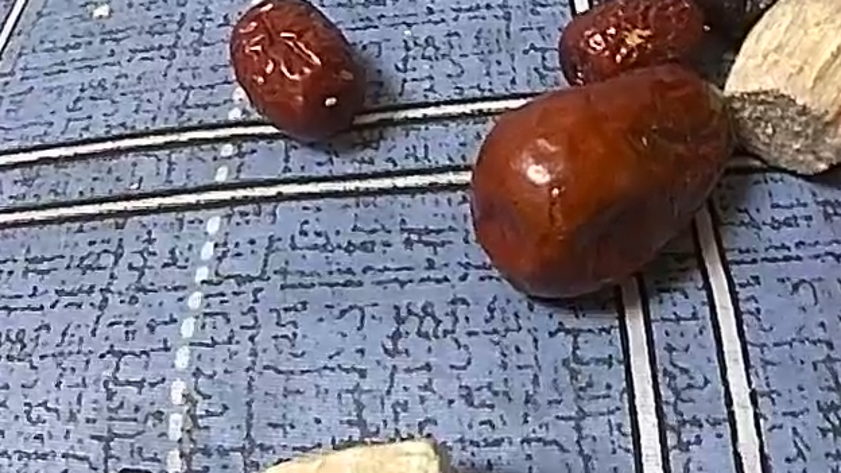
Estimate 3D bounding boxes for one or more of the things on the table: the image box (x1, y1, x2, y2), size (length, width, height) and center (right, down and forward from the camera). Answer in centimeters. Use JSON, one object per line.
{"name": "large brown date", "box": [470, 65, 732, 299], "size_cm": [4.3, 2.4, 2.5], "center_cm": [3.0, -0.6, 12.5]}

